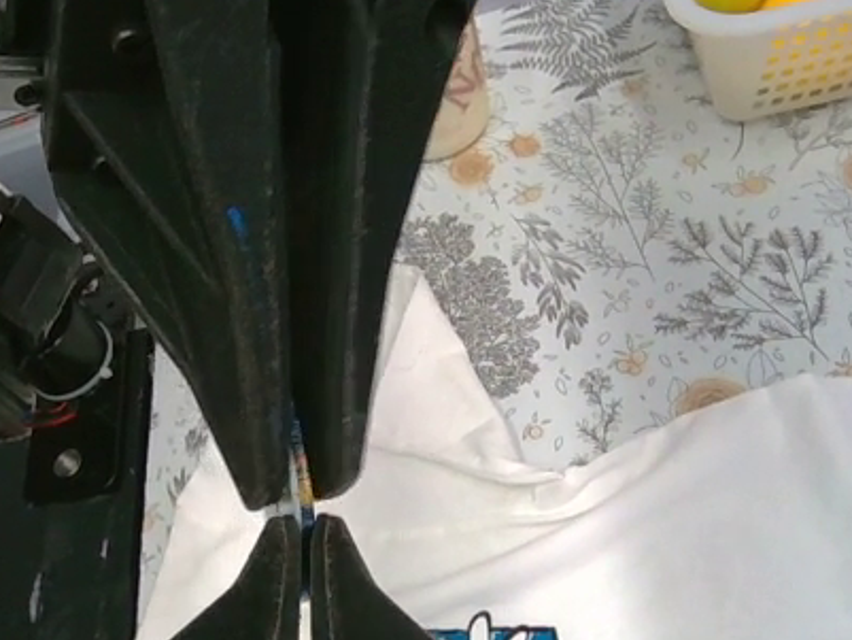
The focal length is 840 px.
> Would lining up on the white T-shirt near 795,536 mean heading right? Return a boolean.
true
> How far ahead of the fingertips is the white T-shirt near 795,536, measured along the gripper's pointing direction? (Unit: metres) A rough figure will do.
0.14 metres
